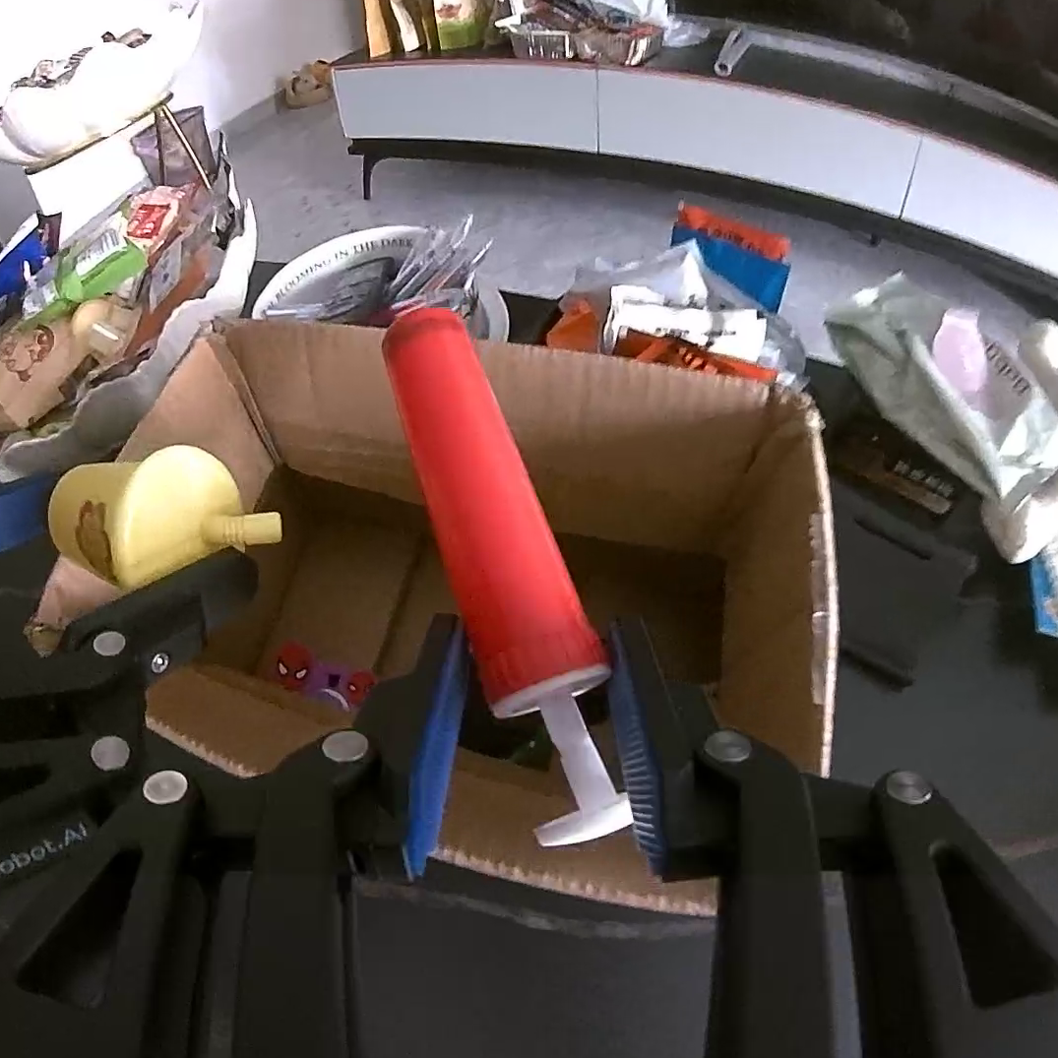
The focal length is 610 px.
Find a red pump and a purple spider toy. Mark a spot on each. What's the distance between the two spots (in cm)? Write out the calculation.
Red pump: pixel (484, 508), depth ≈ 12.2 cm
Purple spider toy: pixel (322, 675), depth ≈ 25.2 cm
Offset across the image ≈ 12.2 cm
Depth offset = 25.2 - 12.2 = 13.0 cm
Total distance = √(offset across the image² + depth offset²) = √(12.2² + 13.0²) = 17.8 cm
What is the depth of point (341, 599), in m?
0.293
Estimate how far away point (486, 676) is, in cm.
10.9
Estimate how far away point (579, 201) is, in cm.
138.4
